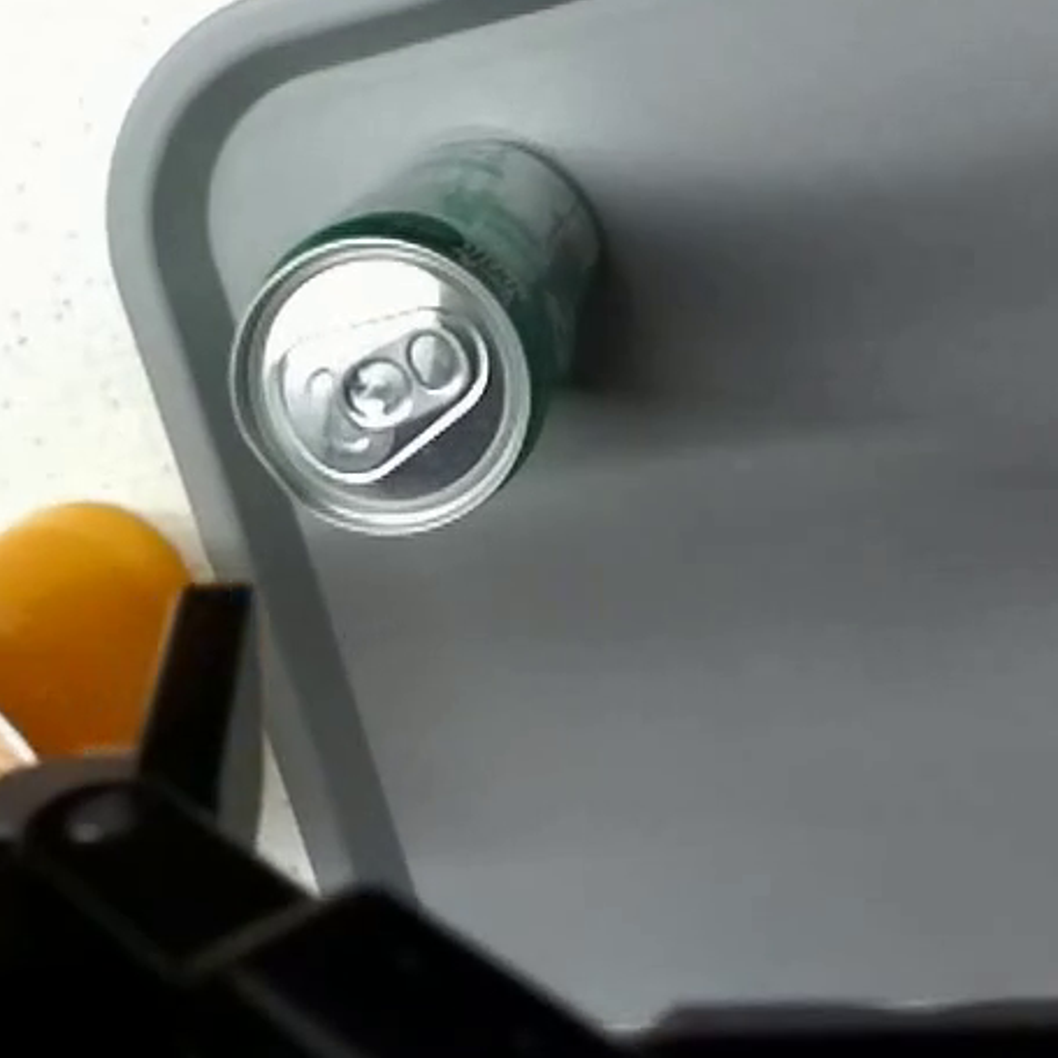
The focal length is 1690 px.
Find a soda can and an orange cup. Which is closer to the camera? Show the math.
Soda can: at (407, 335), depth ≈ 29.2 cm
Orange cup: at (35, 618), depth ≈ 36.8 cm
Comparison: 29.2 < 36.8
Answer: soda can
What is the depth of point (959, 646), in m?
0.398
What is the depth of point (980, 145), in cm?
35.9
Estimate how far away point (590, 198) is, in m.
0.381
